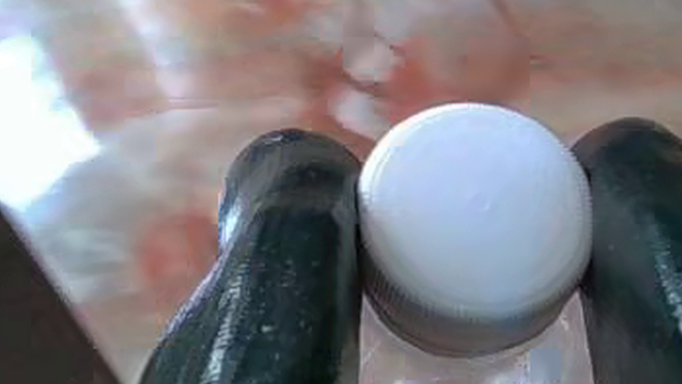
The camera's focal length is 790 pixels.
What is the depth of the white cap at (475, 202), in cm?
9.8
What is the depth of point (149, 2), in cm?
44.5
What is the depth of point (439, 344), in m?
0.091
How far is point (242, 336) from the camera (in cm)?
6.2
